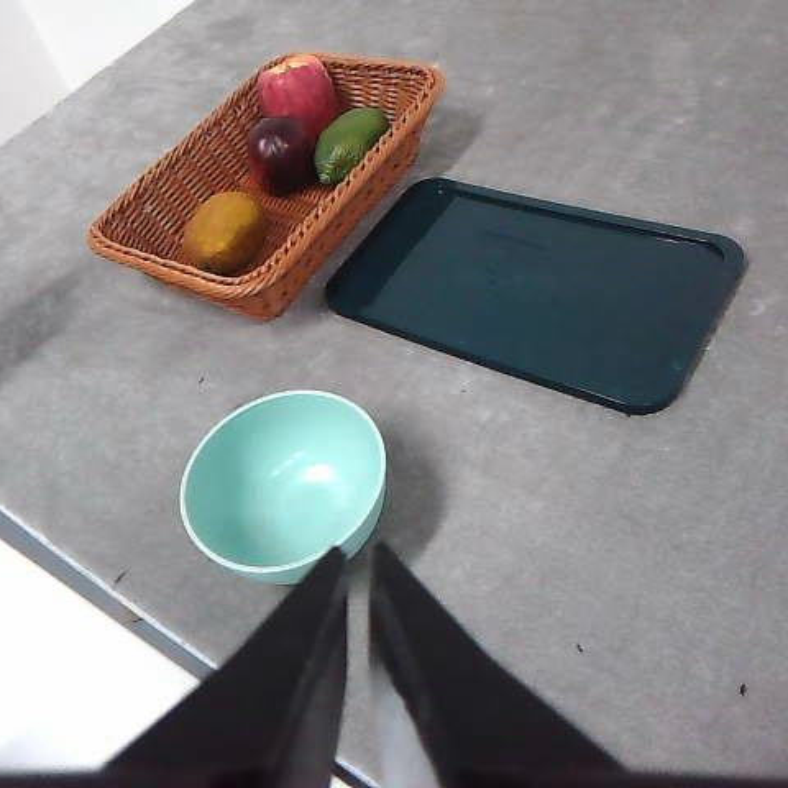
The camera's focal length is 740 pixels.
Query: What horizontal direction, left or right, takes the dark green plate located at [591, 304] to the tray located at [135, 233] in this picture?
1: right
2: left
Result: 2
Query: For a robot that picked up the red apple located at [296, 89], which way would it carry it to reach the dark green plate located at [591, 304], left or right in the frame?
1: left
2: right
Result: 2
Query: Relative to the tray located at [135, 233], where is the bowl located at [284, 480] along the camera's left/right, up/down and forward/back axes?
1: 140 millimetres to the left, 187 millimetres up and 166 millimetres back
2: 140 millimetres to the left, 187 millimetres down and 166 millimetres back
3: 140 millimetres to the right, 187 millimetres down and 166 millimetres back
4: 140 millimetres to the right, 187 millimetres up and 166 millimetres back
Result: 3
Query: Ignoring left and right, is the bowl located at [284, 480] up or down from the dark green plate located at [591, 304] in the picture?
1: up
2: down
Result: 2
